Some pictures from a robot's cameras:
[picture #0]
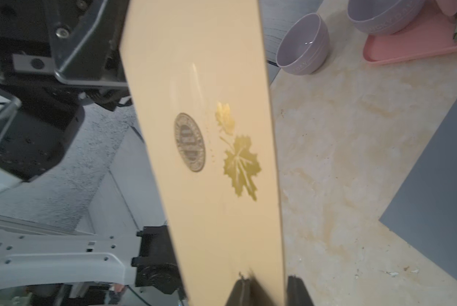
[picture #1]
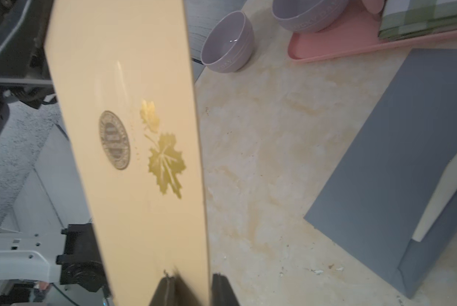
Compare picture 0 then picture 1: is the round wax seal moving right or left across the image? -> left
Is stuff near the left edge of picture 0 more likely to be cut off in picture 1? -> yes
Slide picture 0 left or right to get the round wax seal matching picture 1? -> left
